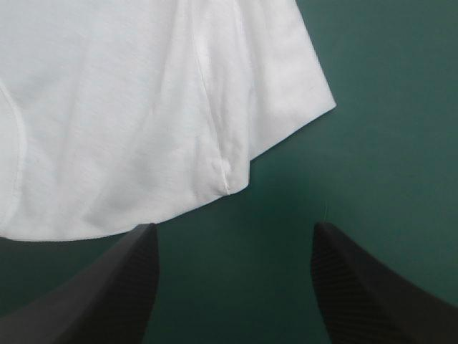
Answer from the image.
Input: Check whether the end effector's approach axis comes within 4 cm of the T-shirt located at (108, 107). True or false?
Output: False.
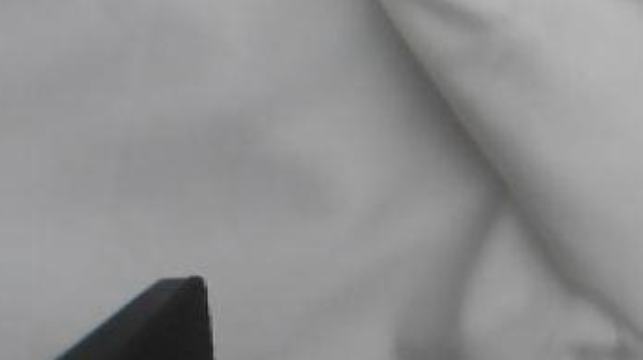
Input: Check whether the end effector's approach axis comes within 2 cm of the T-shirt located at (574, 72). True or false?
Output: False.
